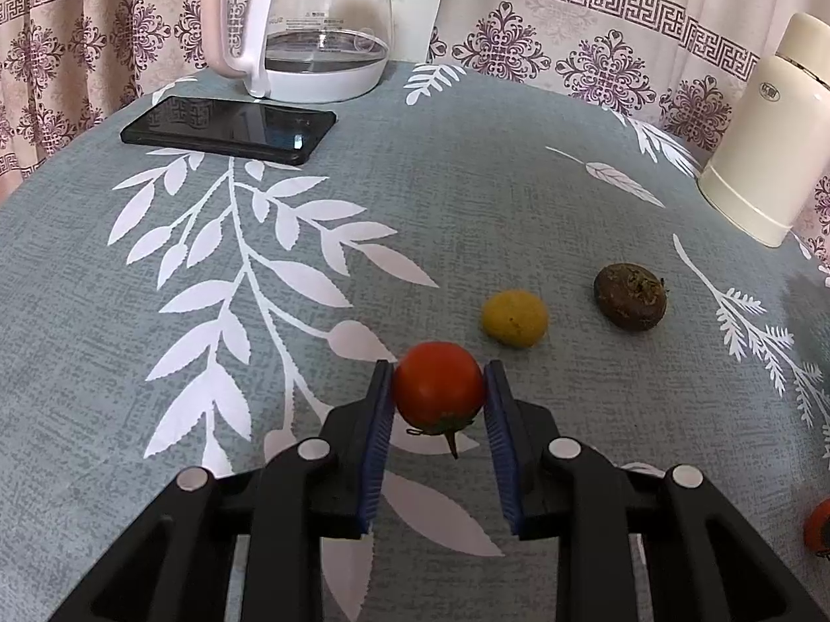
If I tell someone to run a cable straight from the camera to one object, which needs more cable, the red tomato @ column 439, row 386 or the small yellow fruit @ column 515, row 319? The small yellow fruit.
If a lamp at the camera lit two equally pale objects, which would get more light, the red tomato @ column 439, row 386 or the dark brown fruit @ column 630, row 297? The red tomato.
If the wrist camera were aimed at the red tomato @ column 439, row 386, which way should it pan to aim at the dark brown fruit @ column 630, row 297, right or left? Right.
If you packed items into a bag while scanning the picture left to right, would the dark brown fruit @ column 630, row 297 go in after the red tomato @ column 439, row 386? Yes.
